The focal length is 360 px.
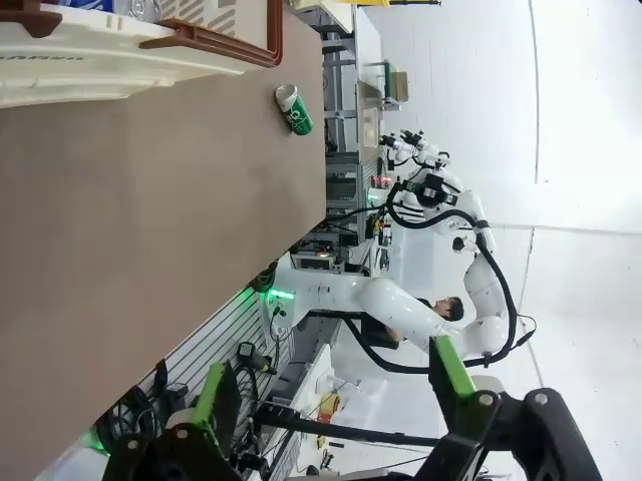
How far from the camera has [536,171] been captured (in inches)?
141.36

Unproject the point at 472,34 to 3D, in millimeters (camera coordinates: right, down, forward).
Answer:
(1797, -2429, 3360)

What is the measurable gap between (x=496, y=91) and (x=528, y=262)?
2049 mm

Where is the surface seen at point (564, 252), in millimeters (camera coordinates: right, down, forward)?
(3037, 45, 3707)

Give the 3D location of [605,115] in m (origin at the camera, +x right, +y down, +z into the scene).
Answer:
(3.399, -1.551, 3.065)

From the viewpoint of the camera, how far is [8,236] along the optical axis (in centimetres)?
24.3

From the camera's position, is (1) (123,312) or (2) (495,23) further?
(2) (495,23)

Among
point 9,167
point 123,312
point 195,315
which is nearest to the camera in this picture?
point 9,167

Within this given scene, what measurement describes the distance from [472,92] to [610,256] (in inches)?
105.31

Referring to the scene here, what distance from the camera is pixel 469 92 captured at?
358.9 cm

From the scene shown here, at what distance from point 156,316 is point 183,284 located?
0.269ft

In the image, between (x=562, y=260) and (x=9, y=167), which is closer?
(x=9, y=167)

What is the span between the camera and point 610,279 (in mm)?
3548

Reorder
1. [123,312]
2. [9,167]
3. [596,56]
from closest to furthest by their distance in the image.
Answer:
[9,167]
[123,312]
[596,56]

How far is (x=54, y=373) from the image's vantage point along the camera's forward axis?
0.976ft

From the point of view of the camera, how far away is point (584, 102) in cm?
313.1

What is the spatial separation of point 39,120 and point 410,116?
4.122 meters

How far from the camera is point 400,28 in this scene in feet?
11.766

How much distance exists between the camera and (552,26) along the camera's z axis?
9.816 ft

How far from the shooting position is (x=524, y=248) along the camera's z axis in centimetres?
385.9

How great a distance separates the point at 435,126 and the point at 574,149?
170.7 cm

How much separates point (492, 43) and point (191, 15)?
13.868 feet

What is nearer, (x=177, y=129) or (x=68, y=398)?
(x=68, y=398)
